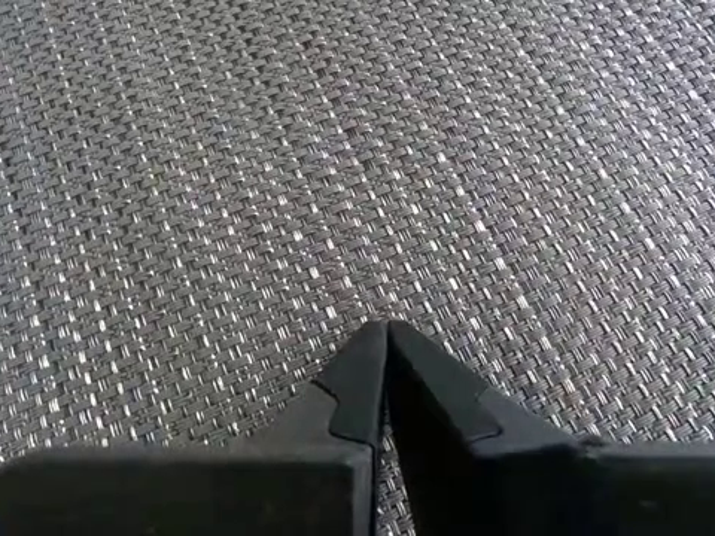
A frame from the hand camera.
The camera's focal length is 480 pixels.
**Question:** Which one is deeper in the image, the mat located at column 322, row 177 or point column 532, row 481? Answer in a sentence.
**Answer:** Given point column 532, row 481 and the mat located at column 322, row 177, the farther one from the lens is the mat located at column 322, row 177.

**Question:** So how far away from us is point column 75, row 285 in this picture? Tell me briefly.
**Answer:** The camera depth at point column 75, row 285 is 113 millimeters.

**Question:** distance between point column 63, row 273 and point column 417, row 474? Answer in a sentence.
**Answer:** The actual distance between point column 63, row 273 and point column 417, row 474 is close to 93 millimeters.

**Question:** More than 200 millimeters between the camera and point column 553, row 271?
**Answer:** No.

**Question:** Camera-to-point column 696, row 465 range? Answer in a sentence.
**Answer:** Along the camera's viewing axis, point column 696, row 465 is 34 millimeters out.

**Question:** Please determine how far apart the mat located at column 322, row 177 and point column 553, row 271 are. Answer in a sentence.
**Answer:** The distance of the mat located at column 322, row 177 from point column 553, row 271 is about 60 millimeters.

**Question:** dist point column 431, row 307 to point column 532, row 481? Answer in a sentence.
**Answer:** Point column 532, row 481 lies at a distance from point column 431, row 307 of about 71 millimeters.

**Question:** Going by depth from the camera, is point column 417, row 474 the nearer one relative to point column 63, row 273?
**Answer:** Yes.

